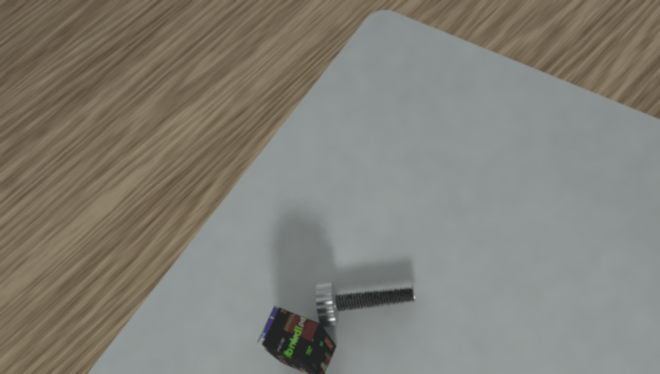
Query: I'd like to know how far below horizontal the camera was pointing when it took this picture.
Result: 62 degrees.
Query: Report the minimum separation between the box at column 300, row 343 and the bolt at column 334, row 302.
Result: 0.6 centimeters.
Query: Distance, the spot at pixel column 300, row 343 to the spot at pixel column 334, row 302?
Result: 5.5 centimeters.
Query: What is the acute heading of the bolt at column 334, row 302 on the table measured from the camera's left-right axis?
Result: 4 degrees.
